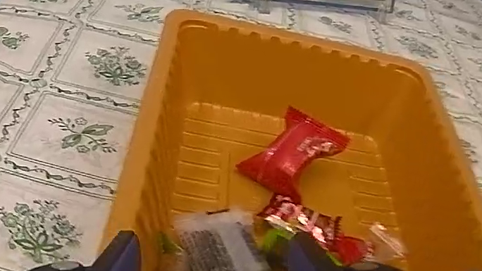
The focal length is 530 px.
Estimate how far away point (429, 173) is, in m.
0.33
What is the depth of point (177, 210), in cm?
32.0
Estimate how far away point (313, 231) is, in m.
0.30
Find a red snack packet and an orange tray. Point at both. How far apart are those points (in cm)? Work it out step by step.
Red snack packet: pixel (306, 138), depth ≈ 34.4 cm
Orange tray: pixel (224, 81), depth ≈ 39.9 cm
Difference in the image plane ≈ 6.8 cm
Depth difference = 39.9 − 34.4 = 5.5 cm
Straight-line distance = √(difference in the image plane² + depth difference²) = √(6.8² + 5.5²) = 8.7 cm
